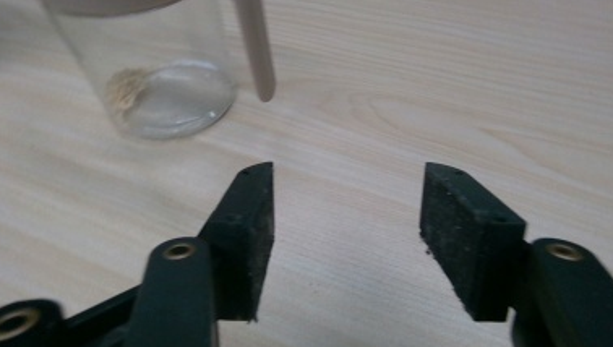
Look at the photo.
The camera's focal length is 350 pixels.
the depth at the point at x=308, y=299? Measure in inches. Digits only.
5.8
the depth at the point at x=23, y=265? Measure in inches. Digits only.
6.3
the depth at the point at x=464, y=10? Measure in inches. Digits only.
11.7
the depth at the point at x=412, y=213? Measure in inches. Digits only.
6.8
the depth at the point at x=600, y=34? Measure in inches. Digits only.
10.7
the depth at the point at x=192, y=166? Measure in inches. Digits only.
7.6
